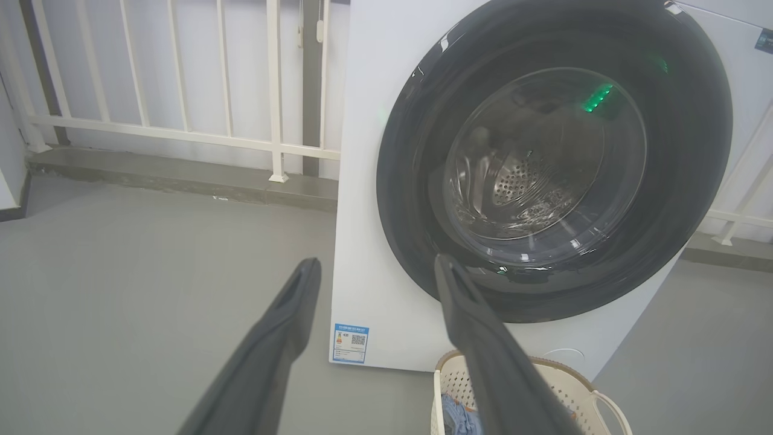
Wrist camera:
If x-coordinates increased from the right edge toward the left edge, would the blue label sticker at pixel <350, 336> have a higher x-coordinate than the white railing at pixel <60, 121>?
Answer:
No.
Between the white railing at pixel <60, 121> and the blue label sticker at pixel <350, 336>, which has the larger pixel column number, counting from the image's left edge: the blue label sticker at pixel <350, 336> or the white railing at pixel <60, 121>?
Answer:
The blue label sticker.
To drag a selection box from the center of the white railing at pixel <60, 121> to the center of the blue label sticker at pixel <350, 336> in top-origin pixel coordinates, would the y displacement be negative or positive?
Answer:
Positive.
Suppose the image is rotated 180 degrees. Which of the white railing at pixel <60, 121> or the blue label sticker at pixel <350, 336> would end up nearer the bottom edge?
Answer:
The white railing.
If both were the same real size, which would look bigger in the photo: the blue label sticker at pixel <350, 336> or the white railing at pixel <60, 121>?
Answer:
The blue label sticker.
